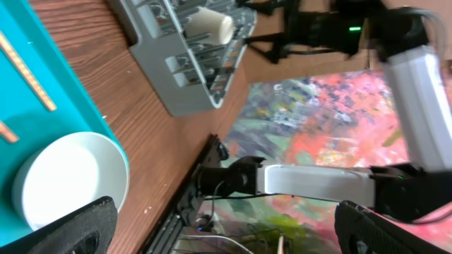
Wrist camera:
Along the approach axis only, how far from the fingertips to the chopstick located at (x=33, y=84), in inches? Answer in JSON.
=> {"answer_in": 7.0}
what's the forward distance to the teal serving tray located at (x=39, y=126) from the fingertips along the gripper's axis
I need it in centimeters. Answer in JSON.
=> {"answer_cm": 16.3}
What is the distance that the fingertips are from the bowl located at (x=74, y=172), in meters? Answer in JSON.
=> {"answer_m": 0.270}
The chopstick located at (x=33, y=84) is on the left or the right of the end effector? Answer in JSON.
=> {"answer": "left"}
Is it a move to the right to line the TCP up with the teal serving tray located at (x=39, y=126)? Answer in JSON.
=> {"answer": false}
